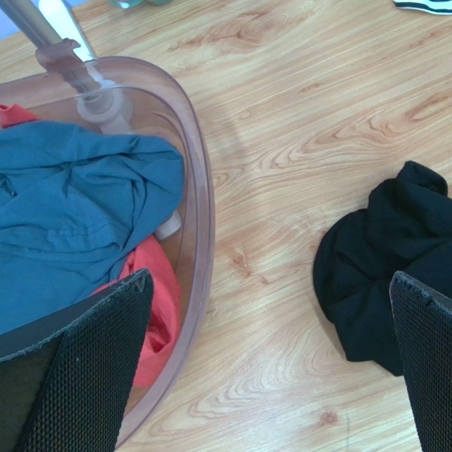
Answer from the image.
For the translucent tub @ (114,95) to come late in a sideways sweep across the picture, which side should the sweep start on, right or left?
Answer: right
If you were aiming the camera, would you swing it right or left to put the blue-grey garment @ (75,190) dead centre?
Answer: left
